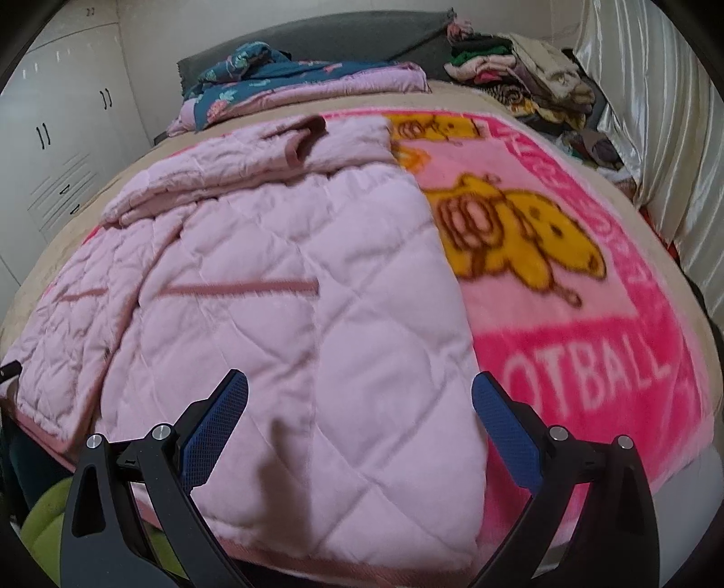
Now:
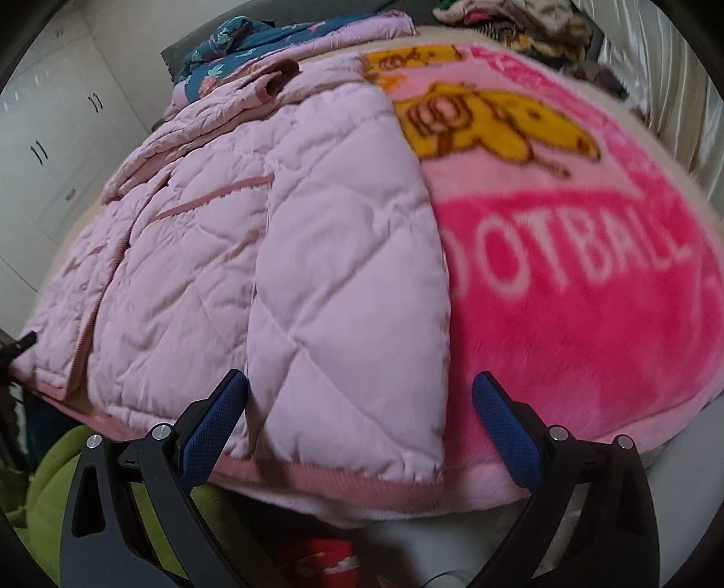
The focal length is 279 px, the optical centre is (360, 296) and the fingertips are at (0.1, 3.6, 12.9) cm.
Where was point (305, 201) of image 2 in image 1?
[360, 331]
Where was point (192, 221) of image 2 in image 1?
[224, 313]
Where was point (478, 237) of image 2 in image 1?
[506, 375]
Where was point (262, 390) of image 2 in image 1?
[331, 513]
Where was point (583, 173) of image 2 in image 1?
[592, 297]
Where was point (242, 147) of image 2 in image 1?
[272, 225]
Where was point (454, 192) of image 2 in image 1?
[486, 323]
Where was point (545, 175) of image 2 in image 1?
[562, 303]
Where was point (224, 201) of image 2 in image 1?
[265, 303]
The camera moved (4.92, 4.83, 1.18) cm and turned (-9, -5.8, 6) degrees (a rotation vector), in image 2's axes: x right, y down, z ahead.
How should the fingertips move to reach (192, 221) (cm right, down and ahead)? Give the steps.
Same point in image 1: (224, 313)
Lens distortion: too large to triangulate
Estimated depth ≈ 17.0 cm
Right of the camera ≈ -12.1 cm
Down from the camera ≈ -5.4 cm
Offset = (right, down, depth) - fingertips = (-12.1, -5.4, 17.0) - (0.1, 3.6, 12.9) = (-12.2, -9.0, 4.1) cm
Would closing now pinch that exact spot? no
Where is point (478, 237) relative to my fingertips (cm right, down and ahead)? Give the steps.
Same point in image 1: (506, 375)
Lens distortion: too large to triangulate
Estimated depth ≈ 14.2 cm
Right of the camera ≈ 6.6 cm
Down from the camera ≈ -3.3 cm
Offset = (right, down, depth) - fingertips = (6.6, -3.3, 14.2) - (0.1, 3.6, 12.9) = (6.5, -6.9, 1.3) cm
Would closing now pinch that exact spot? no
